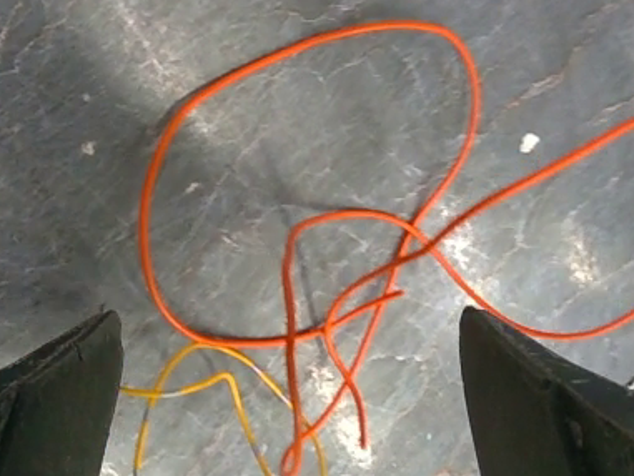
Report the depth value at the spot at pixel <508, 145>. Round it.
Answer: 8 inches.
Estimate the camera's range to the spot at pixel <423, 128>. Round it.
Answer: 7 inches.
Work out whether the spot at pixel <298, 342> or the spot at pixel <486, 450> is the more distant one.
Answer: The spot at pixel <298, 342>.
How far does the camera sit from the spot at pixel <363, 386>? Round it.
Answer: 8 inches.
